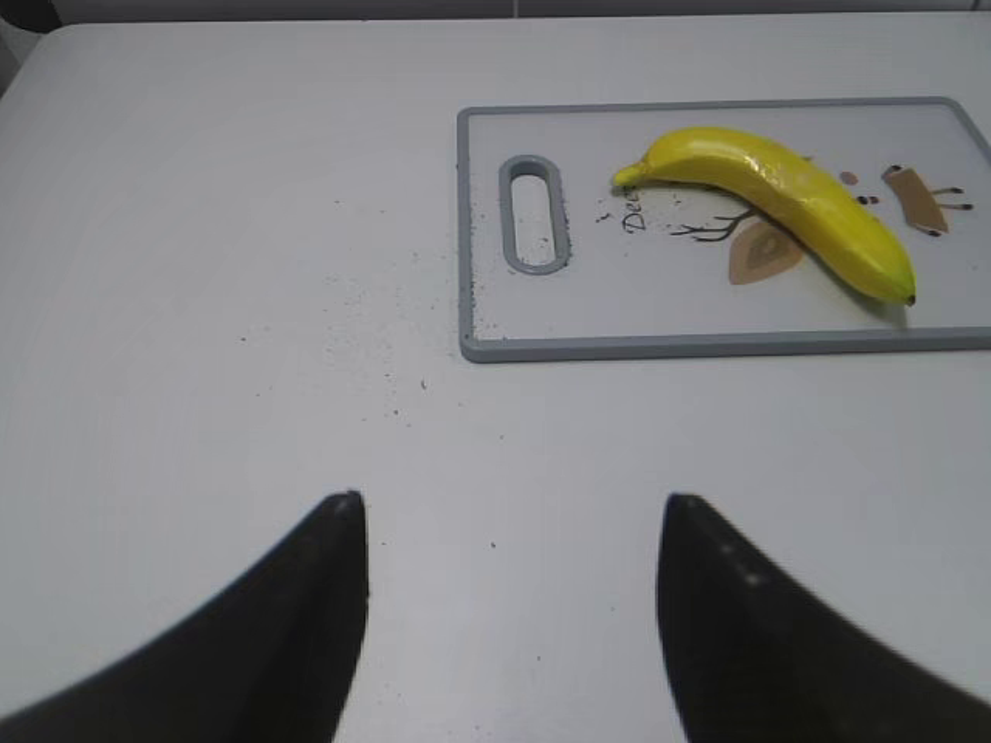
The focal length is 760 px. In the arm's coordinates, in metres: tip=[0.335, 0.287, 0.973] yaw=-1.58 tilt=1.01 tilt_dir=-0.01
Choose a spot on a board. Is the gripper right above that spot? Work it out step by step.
Board: pixel (697, 349)
Spot straight below the gripper: below the picture
Gap right in the picture ≈ 0.102 m
Gap up in the picture ≈ 0.205 m
Picture right, in the arm's axes = (cos(yaw), sin(yaw)) = (cos(-1.58), sin(-1.58)) = (-0.009, -1.000)
Picture up, in the arm's axes = (-sin(yaw), cos(yaw)) = (1.000, -0.009)
Move = gap right * picture right + gap up * picture up = 0.102 * (-0.009, -1.000) + 0.205 * (1.000, -0.009) = (0.204, -0.104) m
Target = tip + move = (0.335, 0.287) + (0.204, -0.104) = (0.539, 0.183) m
Length of the move = sqrt(0.204^2 + (-0.104)^2) = 0.229 m
Lined up (within 0.02 m)? 0.229 >= 0.02, so no
